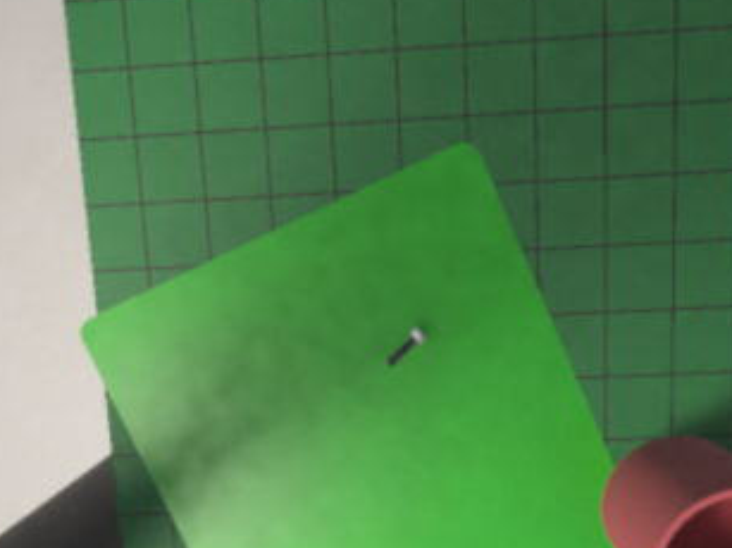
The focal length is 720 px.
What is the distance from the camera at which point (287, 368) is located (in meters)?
0.374

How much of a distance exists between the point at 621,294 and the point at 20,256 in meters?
0.889

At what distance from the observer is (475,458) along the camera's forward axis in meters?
0.371

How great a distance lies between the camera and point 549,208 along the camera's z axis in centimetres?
36.3

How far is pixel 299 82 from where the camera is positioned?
0.367m

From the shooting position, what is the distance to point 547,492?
36.9cm

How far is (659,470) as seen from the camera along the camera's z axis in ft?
1.084

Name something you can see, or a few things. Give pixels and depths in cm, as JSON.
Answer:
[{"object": "bolt", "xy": [406, 346], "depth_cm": 36.3}]

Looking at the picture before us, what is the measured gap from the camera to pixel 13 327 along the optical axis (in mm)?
1014

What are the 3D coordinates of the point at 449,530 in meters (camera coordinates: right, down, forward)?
(0.045, 0.138, 0.373)

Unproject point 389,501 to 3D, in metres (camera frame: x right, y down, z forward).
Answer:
(0.013, 0.122, 0.374)

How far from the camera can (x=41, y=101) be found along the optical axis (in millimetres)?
995

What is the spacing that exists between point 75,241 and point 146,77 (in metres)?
0.698
